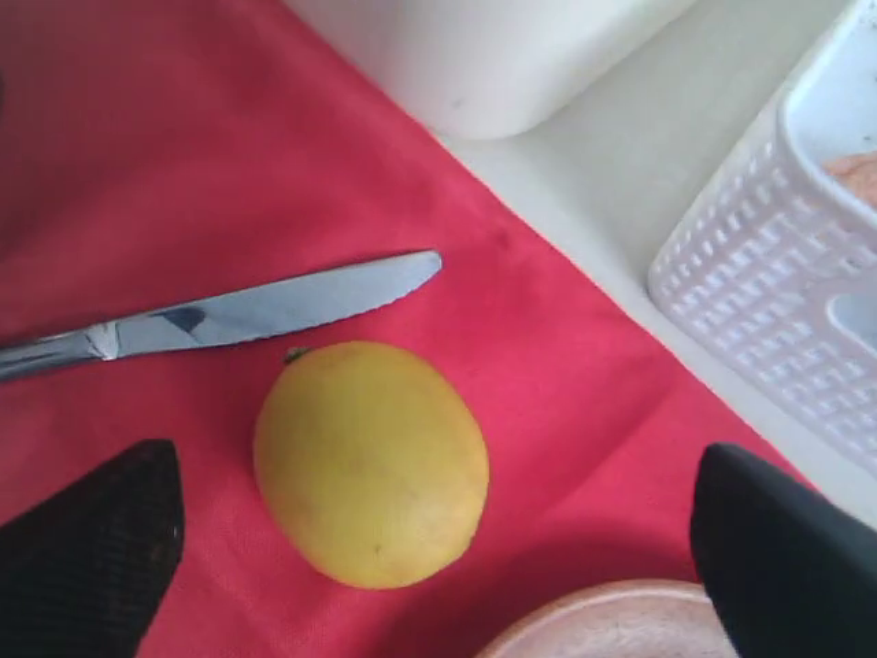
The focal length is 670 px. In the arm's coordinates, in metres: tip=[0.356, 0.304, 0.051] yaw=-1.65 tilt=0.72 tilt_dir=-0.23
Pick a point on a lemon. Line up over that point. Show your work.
Lemon: at (373, 453)
Going straight down, the gripper lands at: (422, 501)
Error right in the image ≈ -0.012 m
Error up in the image ≈ 0.010 m
Image right, in the arm's axes = (cos(yaw), sin(yaw)) = (cos(-1.65), sin(-1.65)) = (-0.079, -0.997)
Image up, in the arm's axes = (-sin(yaw), cos(yaw)) = (0.997, -0.079)
Move = error right × image right + error up × image up = -0.012 × (-0.079, -0.997) + 0.010 × (0.997, -0.079) = (0.011, 0.011) m
Target = tip + move = (0.356, 0.304) + (0.011, 0.011) = (0.367, 0.315) m
Distance to move = √(0.011² + 0.011²) = 0.016 m
Lined up before the move (within 0.02 m)? 0.016 < 0.02, so yes
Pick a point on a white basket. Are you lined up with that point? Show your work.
White basket: at (765, 273)
Going straight down, the gripper lands at: (422, 501)
Error right in the image ≈ 0.090 m
Error up in the image ≈ 0.061 m
Image right, in the arm's axes = (cos(yaw), sin(yaw)) = (cos(-1.65), sin(-1.65)) = (-0.079, -0.997)
Image up, in the arm's axes = (-sin(yaw), cos(yaw)) = (0.997, -0.079)
Move = error right × image right + error up × image up = 0.090 × (-0.079, -0.997) + 0.061 × (0.997, -0.079) = (0.054, -0.095) m
Target = tip + move = (0.356, 0.304) + (0.054, -0.095) = (0.410, 0.209) m
Distance to move = √(0.054² + (-0.095)²) = 0.109 m
Lined up (within 0.02 m)? 0.109 ≥ 0.02, so no
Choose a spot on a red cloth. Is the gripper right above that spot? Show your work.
Red cloth: at (193, 150)
Going straight down, the gripper lands at: (422, 501)
Error right in the image ≈ -0.071 m
Error up in the image ≈ 0.112 m
Image right, in the arm's axes = (cos(yaw), sin(yaw)) = (cos(-1.65), sin(-1.65)) = (-0.079, -0.997)
Image up, in the arm's axes = (-sin(yaw), cos(yaw)) = (0.997, -0.079)
Move = error right × image right + error up × image up = -0.071 × (-0.079, -0.997) + 0.112 × (0.997, -0.079) = (0.117, 0.062) m
Target = tip + move = (0.356, 0.304) + (0.117, 0.062) = (0.473, 0.366) m
Distance to move = √(0.117² + 0.062²) = 0.132 m
Lined up (within 0.02 m)? 0.132 ≥ 0.02, so no
